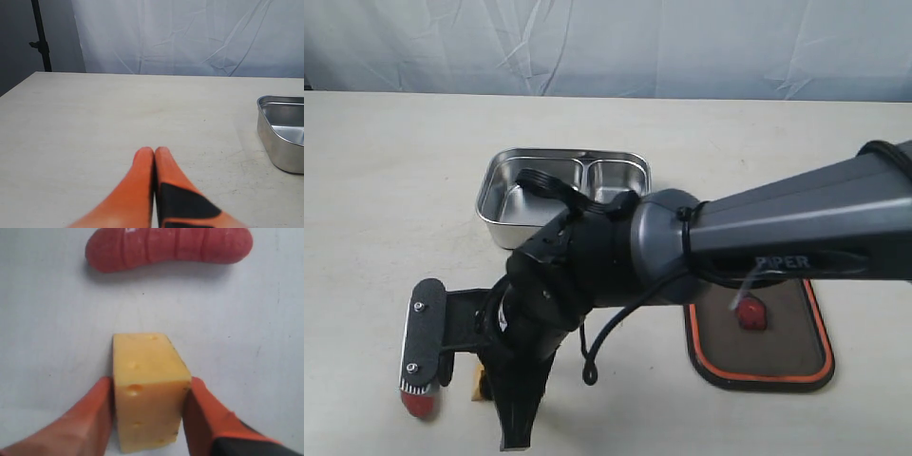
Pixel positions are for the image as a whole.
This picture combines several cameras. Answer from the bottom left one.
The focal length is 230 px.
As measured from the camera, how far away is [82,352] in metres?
0.14

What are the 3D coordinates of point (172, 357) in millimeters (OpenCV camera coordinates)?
(11, 12, 115)

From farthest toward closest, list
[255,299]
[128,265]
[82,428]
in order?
[255,299] → [128,265] → [82,428]

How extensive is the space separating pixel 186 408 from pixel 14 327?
4.08 inches

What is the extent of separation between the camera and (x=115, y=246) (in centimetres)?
11.9

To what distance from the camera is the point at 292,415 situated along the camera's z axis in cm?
17.2

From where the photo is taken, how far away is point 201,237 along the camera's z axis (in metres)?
0.12

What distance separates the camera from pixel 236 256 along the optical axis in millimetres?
137

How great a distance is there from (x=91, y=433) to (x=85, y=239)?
11.0cm

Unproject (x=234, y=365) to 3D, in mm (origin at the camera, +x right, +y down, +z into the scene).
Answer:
(57, 23, 162)

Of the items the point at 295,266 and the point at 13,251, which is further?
the point at 295,266

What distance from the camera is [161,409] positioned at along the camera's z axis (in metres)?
0.11

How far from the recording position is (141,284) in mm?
148

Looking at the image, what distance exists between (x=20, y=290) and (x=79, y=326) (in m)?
0.04

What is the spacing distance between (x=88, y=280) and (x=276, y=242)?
0.437 feet

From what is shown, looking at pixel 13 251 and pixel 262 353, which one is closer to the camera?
pixel 13 251

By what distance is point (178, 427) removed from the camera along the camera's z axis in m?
0.12
